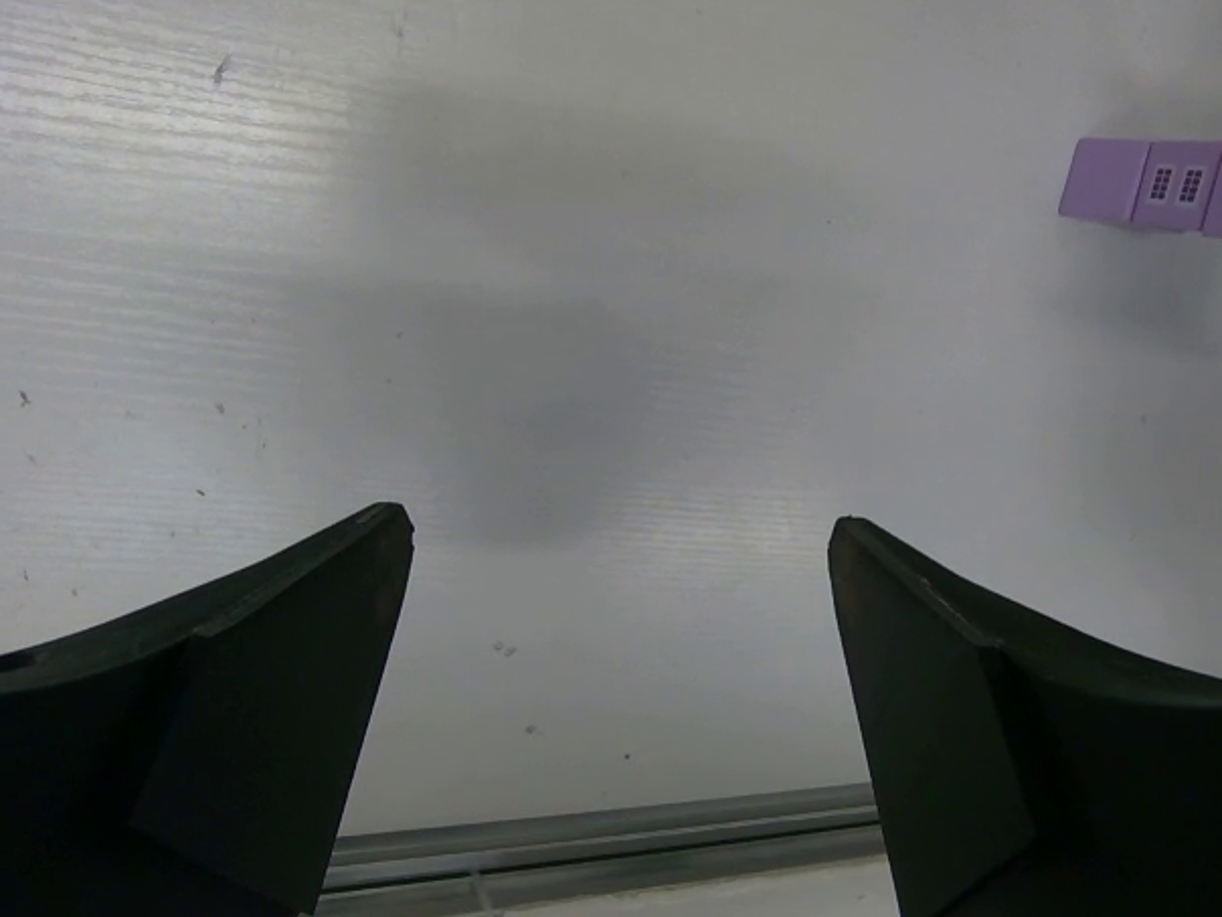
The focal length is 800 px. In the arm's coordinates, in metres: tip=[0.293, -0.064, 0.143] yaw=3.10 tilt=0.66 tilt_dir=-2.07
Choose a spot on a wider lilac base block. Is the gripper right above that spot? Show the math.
Wider lilac base block: pixel (1220, 189)
Spot straight below the gripper: (506, 378)
Error right in the image ≈ 0.234 m
Error up in the image ≈ 0.064 m
Image right, in the arm's axes = (cos(yaw), sin(yaw)) = (cos(3.10), sin(3.10)) = (-0.999, 0.042)
Image up, in the arm's axes = (-sin(yaw), cos(yaw)) = (-0.042, -0.999)
Move = error right · image right + error up · image up = 0.234 · (-0.999, 0.042) + 0.064 · (-0.042, -0.999) = (-0.236, -0.054) m
New position = tip + move = (0.293, -0.064) + (-0.236, -0.054) = (0.057, -0.118) m
Length of the move = √((-0.236)² + (-0.054)²) = 0.242 m
Lined up (within 0.02 m)? 0.242 ≥ 0.02, so no
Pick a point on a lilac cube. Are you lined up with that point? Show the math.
Lilac cube: pixel (1180, 173)
Spot straight below the gripper: (506, 378)
Error right in the image ≈ 0.233 m
Error up in the image ≈ 0.070 m
Image right, in the arm's axes = (cos(yaw), sin(yaw)) = (cos(3.10), sin(3.10)) = (-0.999, 0.042)
Image up, in the arm's axes = (-sin(yaw), cos(yaw)) = (-0.042, -0.999)
Move = error right · image right + error up · image up = 0.233 · (-0.999, 0.042) + 0.070 · (-0.042, -0.999) = (-0.236, -0.060) m
New position = tip + move = (0.293, -0.064) + (-0.236, -0.060) = (0.057, -0.124) m
Length of the move = √((-0.236)² + (-0.060)²) = 0.244 m
Lined up (within 0.02 m)? 0.244 ≥ 0.02, so no
